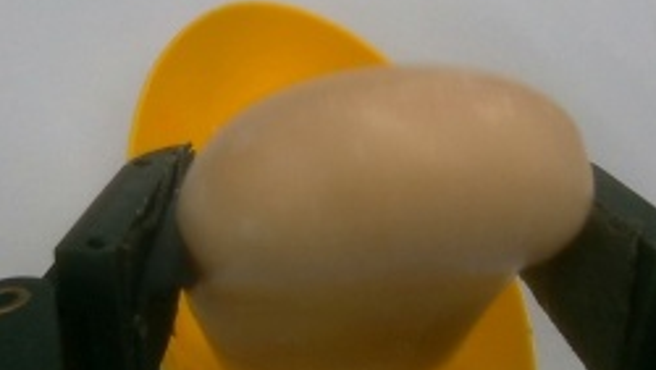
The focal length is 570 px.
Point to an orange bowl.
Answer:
(232, 80)

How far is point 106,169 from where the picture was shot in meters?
0.182

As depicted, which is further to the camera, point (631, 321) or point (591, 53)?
point (591, 53)

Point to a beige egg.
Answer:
(389,187)

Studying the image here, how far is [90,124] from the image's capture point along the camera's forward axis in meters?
0.186

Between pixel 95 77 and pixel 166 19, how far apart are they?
3.3 centimetres

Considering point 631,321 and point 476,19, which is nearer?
point 631,321

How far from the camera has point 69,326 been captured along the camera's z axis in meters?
0.068

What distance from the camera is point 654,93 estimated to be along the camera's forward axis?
0.212 meters

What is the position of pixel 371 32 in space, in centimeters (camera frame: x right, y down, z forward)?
(1.6, -5.6, 20.7)

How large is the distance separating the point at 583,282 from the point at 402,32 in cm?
14.3

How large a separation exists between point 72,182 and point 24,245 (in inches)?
0.92

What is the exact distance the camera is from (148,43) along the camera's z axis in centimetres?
19.7

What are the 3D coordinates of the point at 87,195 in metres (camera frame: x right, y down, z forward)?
(-0.076, 0.003, 0.179)

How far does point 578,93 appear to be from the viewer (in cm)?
20.8

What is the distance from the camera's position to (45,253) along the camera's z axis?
17.2 centimetres

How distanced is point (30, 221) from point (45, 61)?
57 mm

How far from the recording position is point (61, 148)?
182 millimetres
